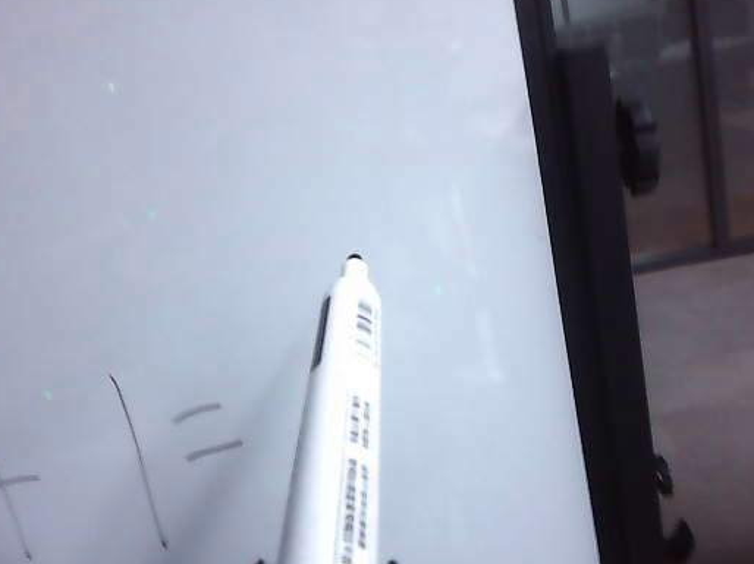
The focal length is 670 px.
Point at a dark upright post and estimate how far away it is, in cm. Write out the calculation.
Position in the image: (580, 260)
Opposite edges: (564, 322), (636, 311)
Span in the image = sqrt((636 - 564)^2 + (322 - 311)^2) = 73 px
True span: about 3.9 cm
Distance = focal length * true span / span in the image = 670 * 3.9 / 73 = 35.8 cm
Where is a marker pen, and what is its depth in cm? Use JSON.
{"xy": [345, 466], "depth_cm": 10.9}
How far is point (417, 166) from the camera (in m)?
0.351
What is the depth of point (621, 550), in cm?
41.5
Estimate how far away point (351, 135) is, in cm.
34.8
